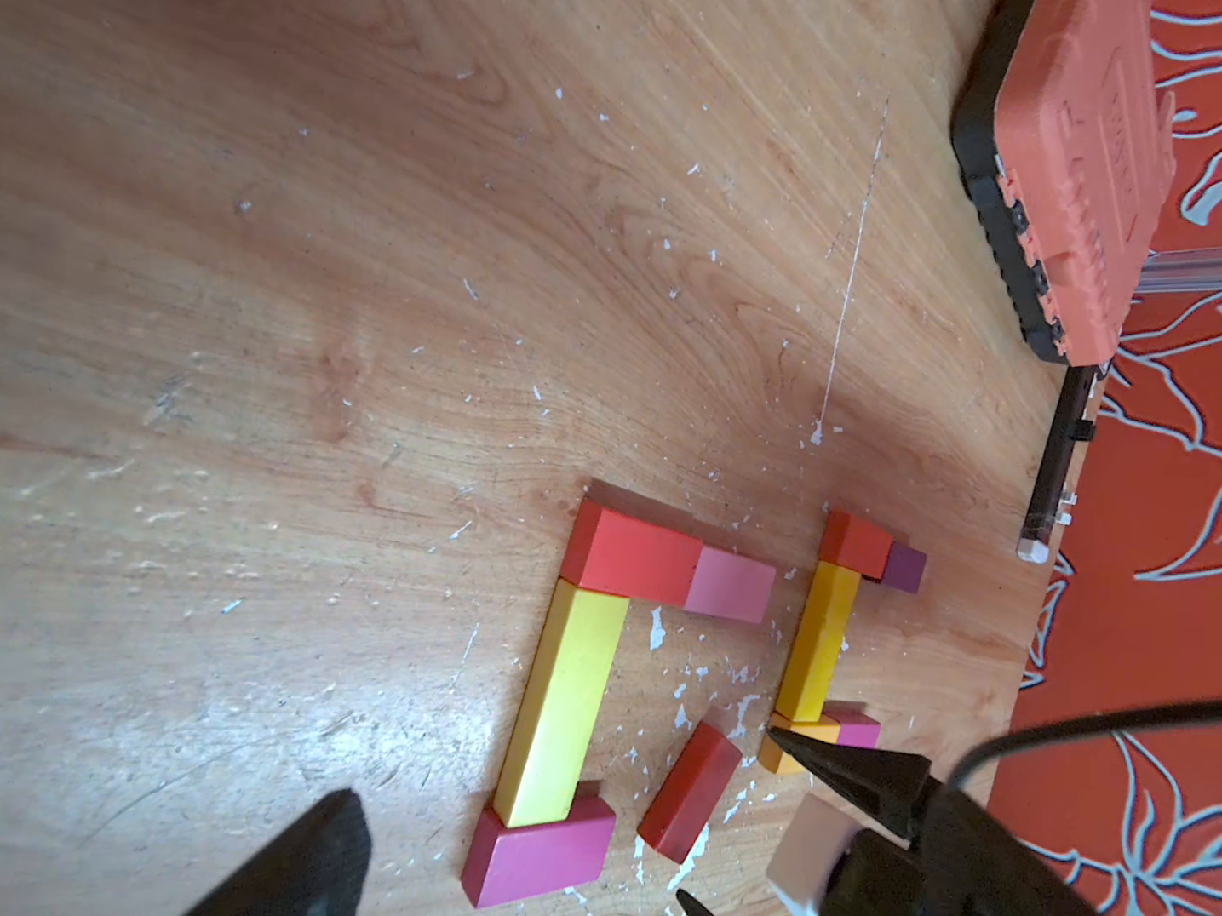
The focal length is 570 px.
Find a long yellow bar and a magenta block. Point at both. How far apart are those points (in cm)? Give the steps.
Long yellow bar: at (563, 707), depth ≈ 22.3 cm
Magenta block: at (536, 848), depth ≈ 22.6 cm
Difference across the image ≈ 5.4 cm
Depth difference = 22.6 − 22.3 = 0.3 cm
Distance = √(difference across the image² + depth difference²) = √(5.4² + 0.3²) = 5.4 cm
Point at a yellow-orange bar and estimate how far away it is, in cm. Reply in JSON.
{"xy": [816, 642], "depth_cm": 33.5}
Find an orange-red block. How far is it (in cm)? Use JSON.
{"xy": [636, 556], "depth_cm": 23.3}
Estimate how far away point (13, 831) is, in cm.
13.8
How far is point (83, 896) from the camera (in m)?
0.15
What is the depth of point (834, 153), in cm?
28.9
